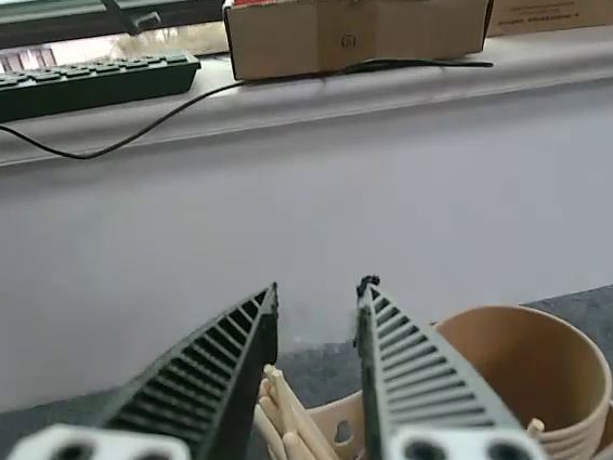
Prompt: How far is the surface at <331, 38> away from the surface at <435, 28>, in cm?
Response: Approx. 7.2 cm

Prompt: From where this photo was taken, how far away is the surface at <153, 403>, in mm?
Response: Approx. 90 mm

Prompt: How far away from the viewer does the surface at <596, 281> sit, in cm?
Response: Approx. 52.1 cm

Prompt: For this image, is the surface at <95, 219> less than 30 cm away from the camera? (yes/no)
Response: No

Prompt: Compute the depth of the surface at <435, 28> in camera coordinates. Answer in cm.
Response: Approx. 33.5 cm

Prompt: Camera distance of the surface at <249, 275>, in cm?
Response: Approx. 43.4 cm

